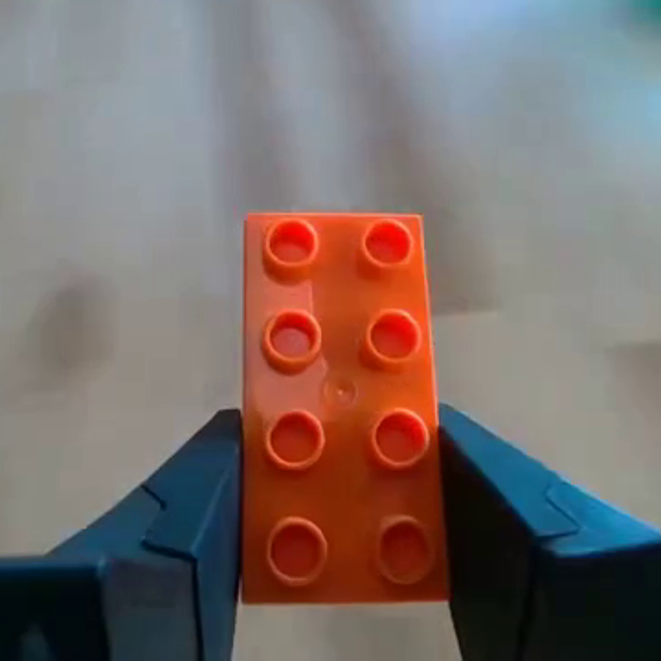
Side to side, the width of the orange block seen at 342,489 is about 3 cm.
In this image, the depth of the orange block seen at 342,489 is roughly 9 cm.
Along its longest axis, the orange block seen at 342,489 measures 6 cm.
